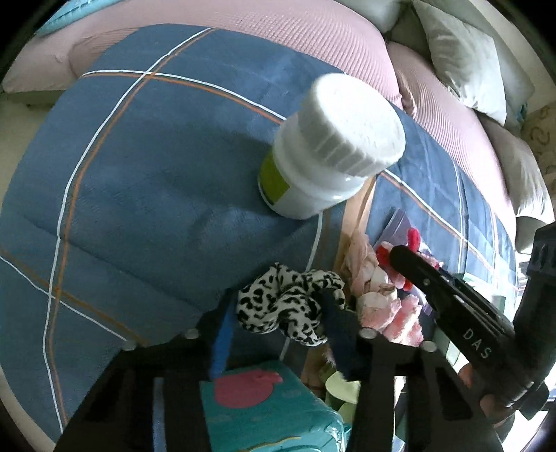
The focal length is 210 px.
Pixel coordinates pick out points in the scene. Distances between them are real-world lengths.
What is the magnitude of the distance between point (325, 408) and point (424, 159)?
0.289 m

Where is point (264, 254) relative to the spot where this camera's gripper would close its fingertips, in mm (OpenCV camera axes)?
(-8, -24, 17)

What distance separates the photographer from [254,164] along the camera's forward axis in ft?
0.500

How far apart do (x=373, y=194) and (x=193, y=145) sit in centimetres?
15.7

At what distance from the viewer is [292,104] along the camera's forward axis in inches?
6.76

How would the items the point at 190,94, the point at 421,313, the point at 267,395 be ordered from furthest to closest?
the point at 421,313, the point at 190,94, the point at 267,395

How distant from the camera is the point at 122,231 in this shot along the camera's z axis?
0.389 feet

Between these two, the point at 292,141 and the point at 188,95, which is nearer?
the point at 292,141

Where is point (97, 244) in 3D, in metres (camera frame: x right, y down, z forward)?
(-0.126, 0.004, 0.112)

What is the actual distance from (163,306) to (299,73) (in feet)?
0.837

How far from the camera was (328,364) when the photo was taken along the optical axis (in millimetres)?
149

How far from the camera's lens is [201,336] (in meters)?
0.075

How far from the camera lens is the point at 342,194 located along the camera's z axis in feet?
0.349

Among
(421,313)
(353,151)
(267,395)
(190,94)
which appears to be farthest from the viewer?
(421,313)

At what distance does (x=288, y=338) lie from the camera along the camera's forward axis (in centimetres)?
14.5

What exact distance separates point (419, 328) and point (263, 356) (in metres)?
0.163

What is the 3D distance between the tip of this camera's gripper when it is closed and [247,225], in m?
0.051

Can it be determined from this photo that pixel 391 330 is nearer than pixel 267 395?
No

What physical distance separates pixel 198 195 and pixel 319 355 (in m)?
0.151

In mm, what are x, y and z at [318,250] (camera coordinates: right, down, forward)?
(32, 9, 159)

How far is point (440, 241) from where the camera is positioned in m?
0.206

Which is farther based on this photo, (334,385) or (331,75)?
(334,385)

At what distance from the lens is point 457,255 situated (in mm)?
217

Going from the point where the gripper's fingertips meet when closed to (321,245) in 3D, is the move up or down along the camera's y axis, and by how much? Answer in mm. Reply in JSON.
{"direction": "up", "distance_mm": 30}

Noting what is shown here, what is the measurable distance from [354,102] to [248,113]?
4.34 inches

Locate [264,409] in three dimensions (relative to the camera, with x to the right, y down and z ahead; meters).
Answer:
(-0.006, 0.081, 0.078)

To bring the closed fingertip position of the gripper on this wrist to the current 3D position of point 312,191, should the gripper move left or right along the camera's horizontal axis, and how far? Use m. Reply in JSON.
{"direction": "right", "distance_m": 0.018}
